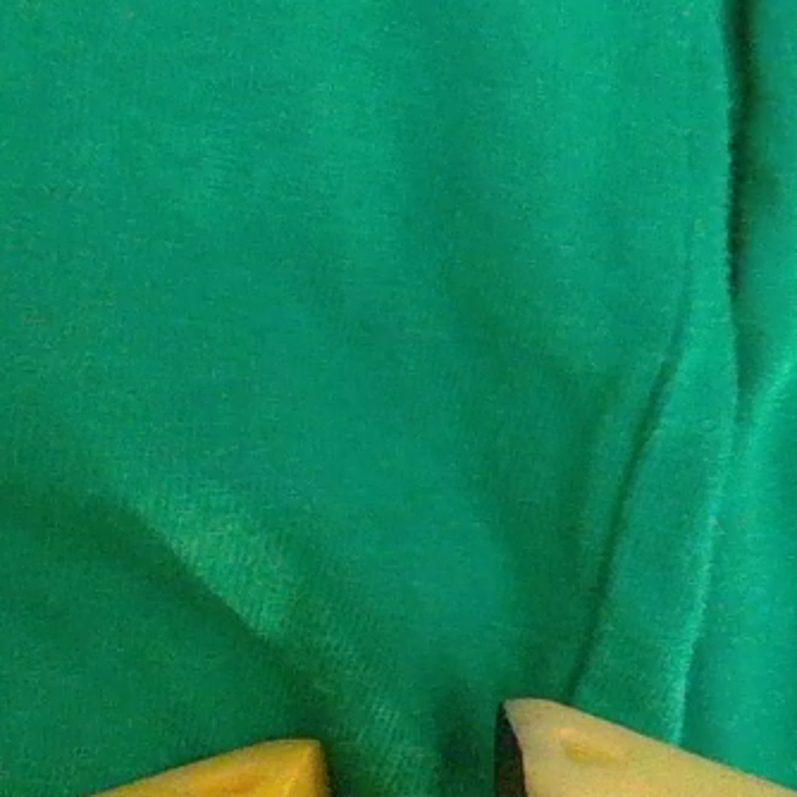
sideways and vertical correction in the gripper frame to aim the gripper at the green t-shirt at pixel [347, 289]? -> Left by 0.6 centimetres / up by 4.3 centimetres
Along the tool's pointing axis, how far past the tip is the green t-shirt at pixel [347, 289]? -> Roughly 1.5 centimetres
